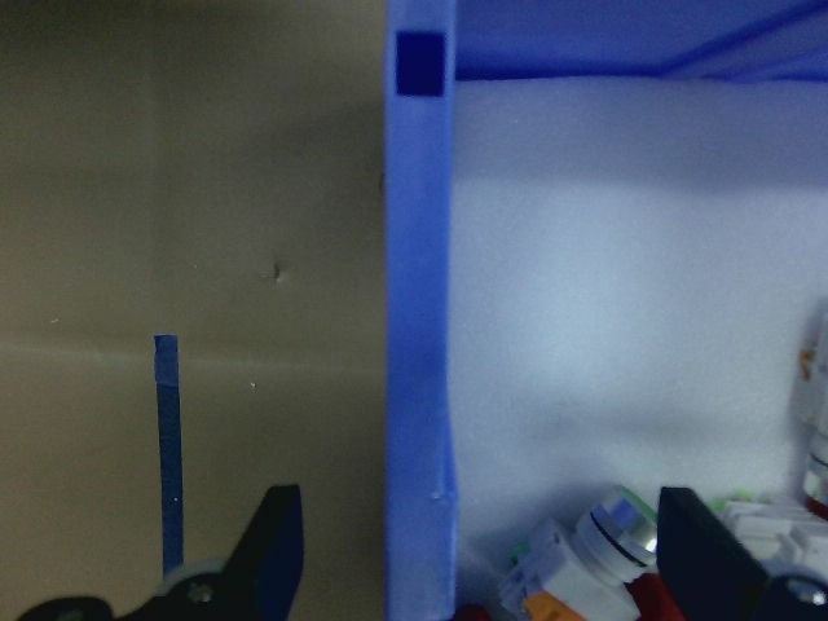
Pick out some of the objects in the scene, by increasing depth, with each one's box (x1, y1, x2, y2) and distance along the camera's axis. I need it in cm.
white bottle: [499, 488, 656, 621], 22.3 cm
blue tape strip: [155, 335, 184, 574], 25.3 cm

